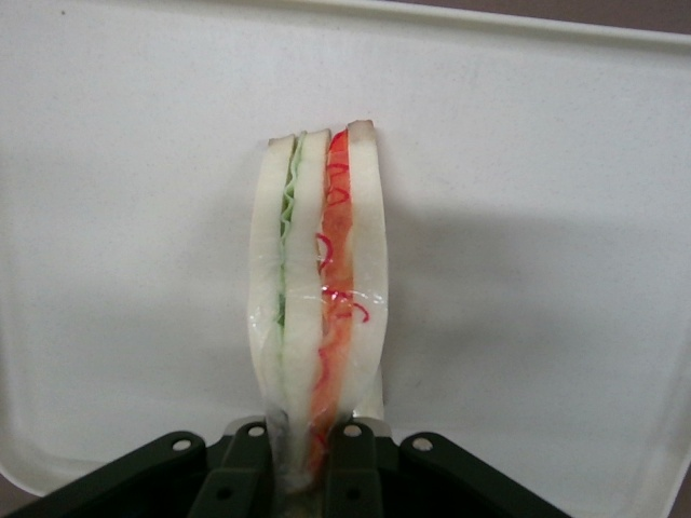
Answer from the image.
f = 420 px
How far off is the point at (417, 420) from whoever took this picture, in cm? about 22.8 centimetres
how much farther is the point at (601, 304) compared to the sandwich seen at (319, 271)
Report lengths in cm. about 6.8 centimetres
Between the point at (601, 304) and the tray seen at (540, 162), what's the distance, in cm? about 7.9 centimetres
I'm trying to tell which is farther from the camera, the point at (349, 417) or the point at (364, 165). the point at (364, 165)
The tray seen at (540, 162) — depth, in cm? about 18.7 centimetres
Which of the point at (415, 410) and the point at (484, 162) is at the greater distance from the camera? the point at (415, 410)
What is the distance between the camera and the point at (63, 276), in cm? about 21.0 centimetres
